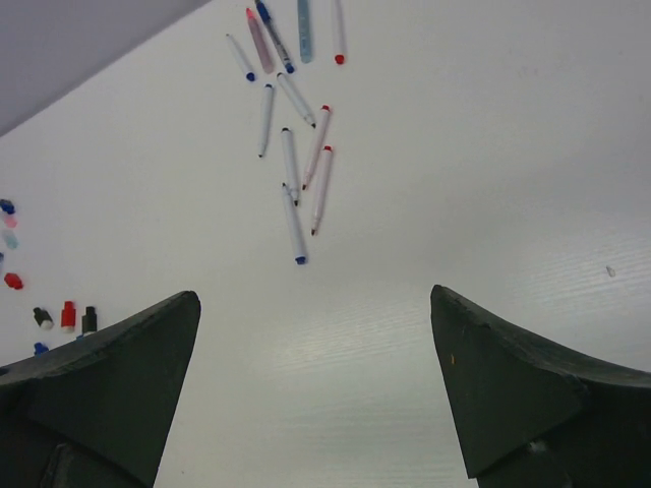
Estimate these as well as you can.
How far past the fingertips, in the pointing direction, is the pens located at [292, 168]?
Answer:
The pens located at [292, 168] is 24.2 cm ahead.
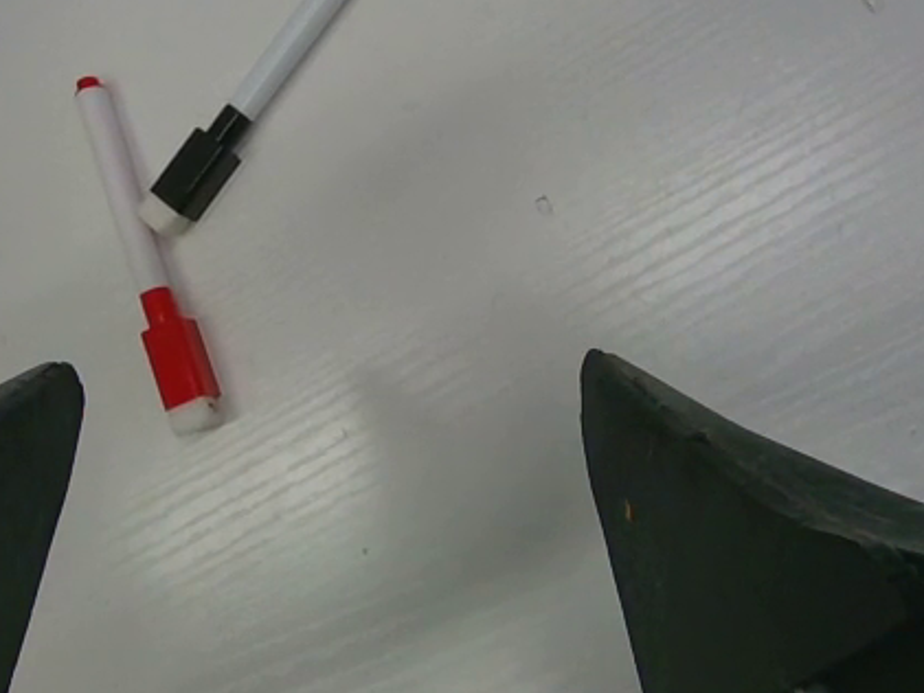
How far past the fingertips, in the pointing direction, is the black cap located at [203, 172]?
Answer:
The black cap located at [203, 172] is 9.5 cm ahead.
